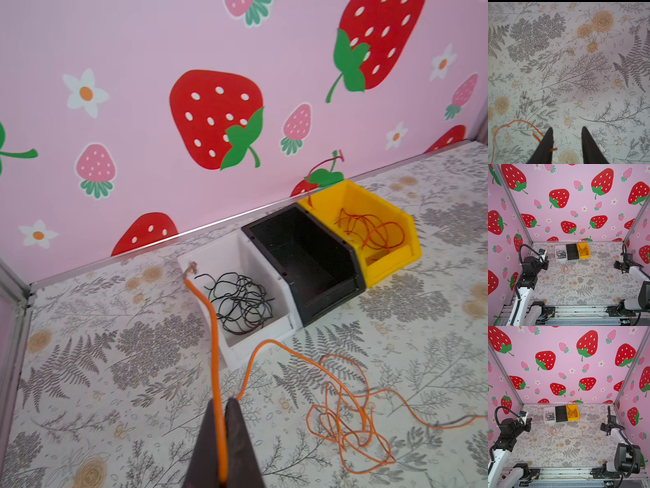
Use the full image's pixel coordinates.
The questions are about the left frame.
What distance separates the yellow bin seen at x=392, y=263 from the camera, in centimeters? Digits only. 45.7
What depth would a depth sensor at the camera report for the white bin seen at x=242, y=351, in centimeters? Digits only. 36.7
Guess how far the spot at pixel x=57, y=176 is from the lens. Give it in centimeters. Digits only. 46.4
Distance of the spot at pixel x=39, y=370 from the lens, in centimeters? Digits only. 40.5
